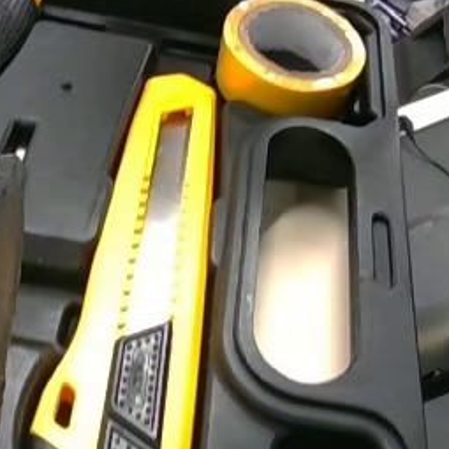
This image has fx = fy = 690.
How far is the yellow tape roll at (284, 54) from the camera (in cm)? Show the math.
Real span ≈ 4.7 cm
Edge pixels: (220, 44), (364, 68)
Apparent span = √((364 − 220)² + (68 − 44)²) = 146 px
Depth = focal length × real span / apparent span = 690 × 4.7 / 146 = 22.2 cm
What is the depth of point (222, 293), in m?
0.169
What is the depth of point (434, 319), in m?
0.360
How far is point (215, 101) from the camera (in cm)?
22.6
